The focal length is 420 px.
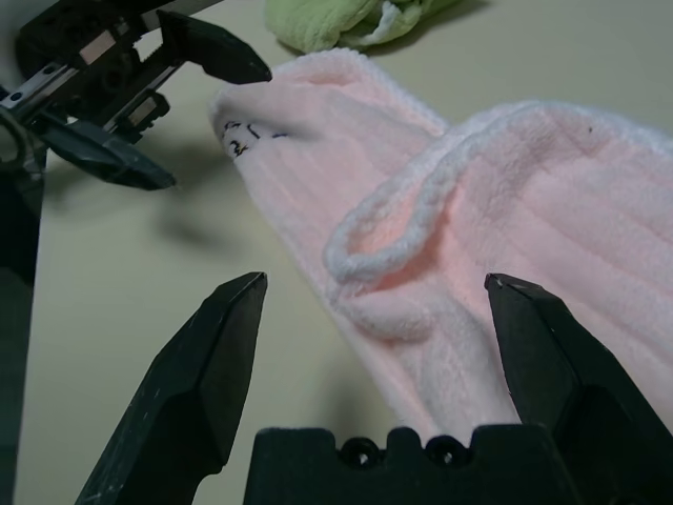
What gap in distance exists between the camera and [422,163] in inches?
7.19

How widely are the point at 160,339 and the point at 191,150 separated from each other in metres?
0.162

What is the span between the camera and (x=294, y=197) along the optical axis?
0.226 metres

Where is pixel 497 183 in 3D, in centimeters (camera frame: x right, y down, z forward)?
(6.6, -2.7, 16.7)

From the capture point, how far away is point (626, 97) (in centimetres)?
23.1

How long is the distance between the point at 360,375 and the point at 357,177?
0.109 m

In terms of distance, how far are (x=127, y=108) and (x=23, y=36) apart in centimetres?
5.5

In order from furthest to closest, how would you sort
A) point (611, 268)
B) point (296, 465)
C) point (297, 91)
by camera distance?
point (297, 91)
point (611, 268)
point (296, 465)

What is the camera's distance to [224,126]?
0.288 meters

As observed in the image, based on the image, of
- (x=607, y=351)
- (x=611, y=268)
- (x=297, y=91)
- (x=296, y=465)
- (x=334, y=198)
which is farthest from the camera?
(x=297, y=91)

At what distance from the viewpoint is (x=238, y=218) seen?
23.6cm

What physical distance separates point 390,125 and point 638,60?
15.7cm

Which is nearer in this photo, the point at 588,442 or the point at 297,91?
the point at 588,442

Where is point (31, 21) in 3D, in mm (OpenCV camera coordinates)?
(-151, -114, 204)

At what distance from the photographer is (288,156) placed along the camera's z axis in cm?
25.2

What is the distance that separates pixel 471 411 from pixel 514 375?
3.6 cm

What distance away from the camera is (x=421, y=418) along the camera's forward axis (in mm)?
138

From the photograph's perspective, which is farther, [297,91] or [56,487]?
[297,91]

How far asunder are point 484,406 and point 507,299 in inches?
1.66

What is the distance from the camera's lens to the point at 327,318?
6.93 inches

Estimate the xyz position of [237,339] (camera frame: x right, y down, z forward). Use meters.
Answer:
(-0.024, 0.021, 0.101)

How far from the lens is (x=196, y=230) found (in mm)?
237

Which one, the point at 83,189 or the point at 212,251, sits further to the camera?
the point at 83,189
